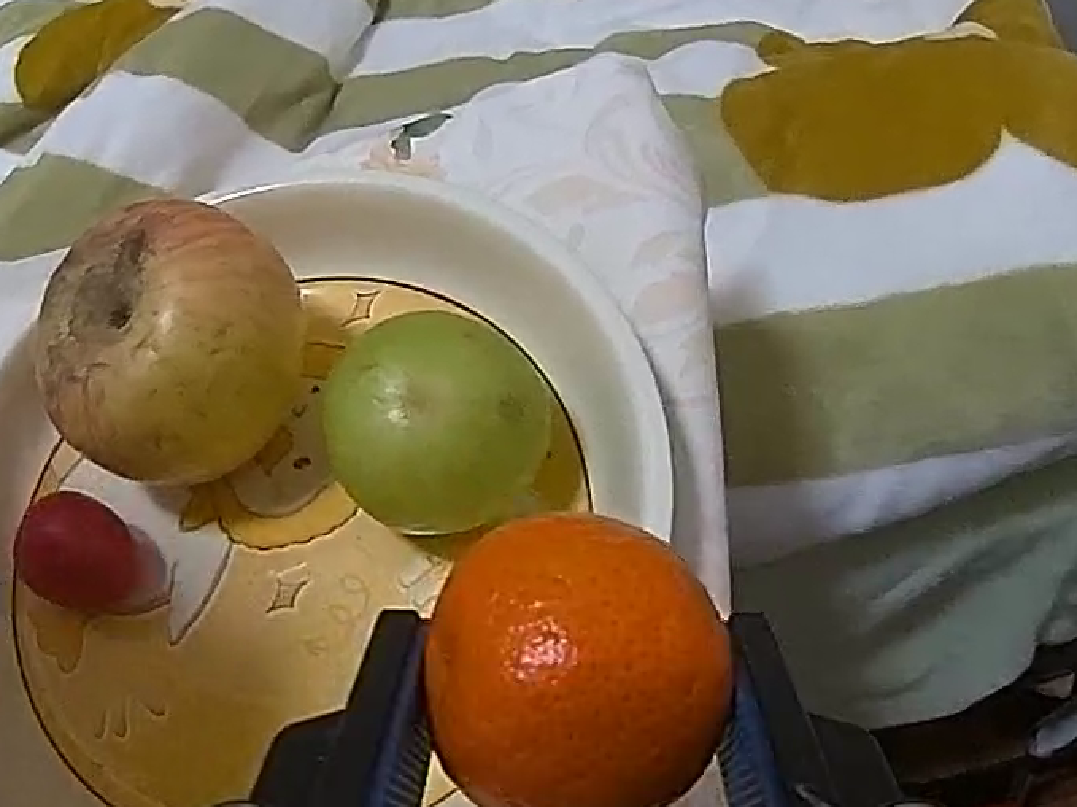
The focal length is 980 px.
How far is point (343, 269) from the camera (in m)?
0.277
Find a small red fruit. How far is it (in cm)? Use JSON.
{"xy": [83, 558], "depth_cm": 22.1}
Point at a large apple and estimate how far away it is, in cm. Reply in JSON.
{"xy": [170, 328], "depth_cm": 20.7}
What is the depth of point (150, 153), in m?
0.535
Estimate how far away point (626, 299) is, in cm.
26.3
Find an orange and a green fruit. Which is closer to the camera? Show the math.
Orange: pixel (577, 658), depth ≈ 9.9 cm
Green fruit: pixel (436, 413), depth ≈ 20.5 cm
Comparison: 9.9 < 20.5
Answer: orange
